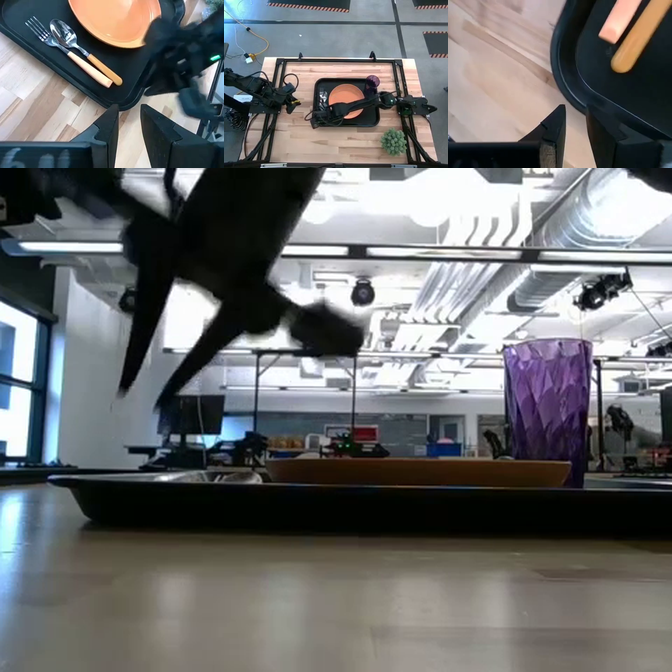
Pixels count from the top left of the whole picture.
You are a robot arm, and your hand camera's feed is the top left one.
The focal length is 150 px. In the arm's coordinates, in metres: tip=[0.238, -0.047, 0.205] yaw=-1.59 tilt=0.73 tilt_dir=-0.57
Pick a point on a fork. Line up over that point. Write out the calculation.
Fork: pixel (42, 33)
Where the gripper would land: (77, 121)
Gap right in the image: about -0.081 m
Gap up in the image: about 0.171 m
Image right, in the arm's axes = (cos(yaw), sin(yaw)) = (cos(-1.59), sin(-1.59)) = (-0.019, -1.000)
Image up, in the arm's axes = (-sin(yaw), cos(yaw)) = (1.000, -0.019)
Move = gap right * image right + gap up * image up = -0.081 * (-0.019, -1.000) + 0.171 * (1.000, -0.019) = (0.173, 0.078) m
Target = tip + move = (0.238, -0.047) + (0.173, 0.078) = (0.411, 0.031) m
Distance to move = sqrt(0.173^2 + 0.078^2) = 0.190 m
Lined up already (within 0.02 m)? 0.190 >= 0.02, so no
